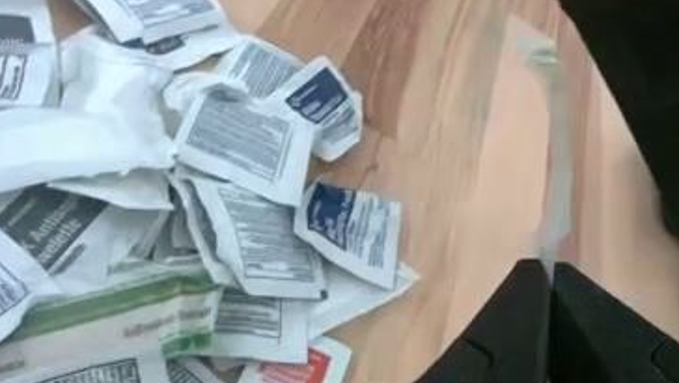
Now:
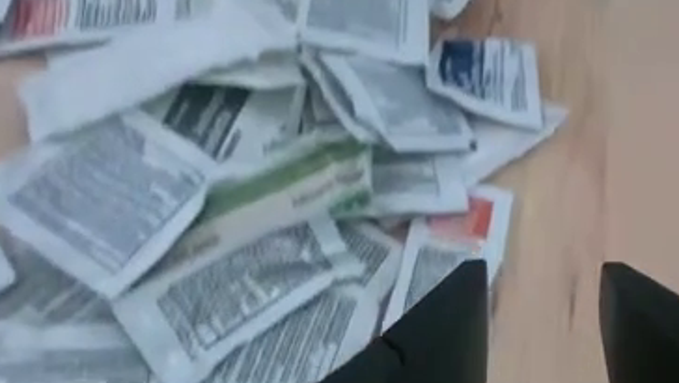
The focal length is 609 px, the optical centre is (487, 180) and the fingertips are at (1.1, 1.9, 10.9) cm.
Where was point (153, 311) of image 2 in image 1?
out of view
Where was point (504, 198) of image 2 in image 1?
[343, 355]
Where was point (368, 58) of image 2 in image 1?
[240, 190]
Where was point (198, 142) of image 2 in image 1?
[33, 249]
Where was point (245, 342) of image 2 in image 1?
out of view
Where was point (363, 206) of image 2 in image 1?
[200, 347]
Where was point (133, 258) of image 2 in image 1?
out of view
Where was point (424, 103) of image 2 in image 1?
[286, 246]
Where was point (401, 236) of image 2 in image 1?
[231, 382]
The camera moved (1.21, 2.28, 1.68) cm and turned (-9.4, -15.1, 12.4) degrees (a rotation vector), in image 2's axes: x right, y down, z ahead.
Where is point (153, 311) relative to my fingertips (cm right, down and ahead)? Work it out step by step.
In image 1: out of view, so can't triangulate
Depth ≈ 15.9 cm
Right of the camera = (x - centre x) × depth / focal length = (153 - 487) × 15.9 / 609 = -8.7 cm
Down from the camera = (y - centre y) × depth / focal length = (311 - 180) × 15.9 / 609 = 3.4 cm
From the fingertips = (right, down, depth) - fingertips = (-8.7, 3.4, 15.9) - (1.1, 1.9, 10.9) = (-9.8, 1.5, 5.0) cm
Between the fingers? no
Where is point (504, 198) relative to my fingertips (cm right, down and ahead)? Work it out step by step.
In image 1: (343, 355)
Lens distortion: small
With the camera's turn undone = (343, 355) rotated by (9.4, 15.1, -12.4) degrees = (535, 257)
Disparity in y = 257 - 198 = 59 px
Pixels from centre = 257 - 180 = 77 px
Depth = (focal length × move down - pixels from centre × move ahead) / disparity = (609 × 2.28 - 77 × 1.68) / 59 = (1388.52 - 129.36) / 59 = 1259.16 / 59 = 21.3 cm
Right of the camera = (x - centre x) × depth / focal length = (504 - 487) × 21.3 / 609 = 0.6 cm
Down from the camera = (y - centre y) × depth / focal length = (198 - 180) × 21.3 / 609 = 0.6 cm
From the fingertips = (right, down, depth) - fingertips = (0.6, 0.6, 21.3) - (1.1, 1.9, 10.9) = (-0.5, -1.3, 10.4) cm
Between the fingers? no
